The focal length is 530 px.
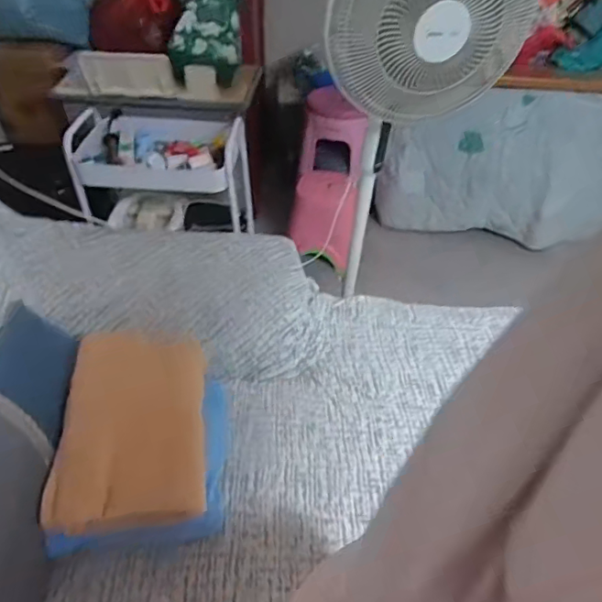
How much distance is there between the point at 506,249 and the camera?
8.263ft

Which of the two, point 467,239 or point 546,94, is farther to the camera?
point 467,239

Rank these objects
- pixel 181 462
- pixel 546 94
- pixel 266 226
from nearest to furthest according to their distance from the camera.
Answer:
pixel 181 462, pixel 546 94, pixel 266 226

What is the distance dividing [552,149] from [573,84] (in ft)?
0.94

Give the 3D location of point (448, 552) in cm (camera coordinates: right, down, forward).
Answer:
(10.4, 17.6, 36.3)

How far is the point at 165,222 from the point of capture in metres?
1.64

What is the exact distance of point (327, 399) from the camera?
1202 mm

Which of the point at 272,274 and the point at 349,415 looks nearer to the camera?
the point at 349,415

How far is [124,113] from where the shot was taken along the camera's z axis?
158.2 cm

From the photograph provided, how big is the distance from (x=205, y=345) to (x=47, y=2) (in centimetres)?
119.1

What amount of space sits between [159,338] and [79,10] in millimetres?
1135

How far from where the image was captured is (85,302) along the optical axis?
4.160ft

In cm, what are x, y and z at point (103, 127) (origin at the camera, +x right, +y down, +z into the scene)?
(-57.1, -50.2, 155.7)

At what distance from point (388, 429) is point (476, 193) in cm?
159.3

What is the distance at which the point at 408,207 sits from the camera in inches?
97.73

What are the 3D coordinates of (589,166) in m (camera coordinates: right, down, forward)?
(1.241, -0.577, 2.245)

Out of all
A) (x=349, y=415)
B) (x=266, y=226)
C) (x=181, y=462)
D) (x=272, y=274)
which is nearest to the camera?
(x=181, y=462)

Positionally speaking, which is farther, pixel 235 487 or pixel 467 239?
pixel 467 239

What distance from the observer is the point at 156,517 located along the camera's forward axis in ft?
2.98

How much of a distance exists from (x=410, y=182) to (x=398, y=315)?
115.7 cm

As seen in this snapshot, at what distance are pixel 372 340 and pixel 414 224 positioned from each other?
1.34m

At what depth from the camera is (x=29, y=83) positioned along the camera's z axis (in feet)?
5.87

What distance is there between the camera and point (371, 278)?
2679 millimetres
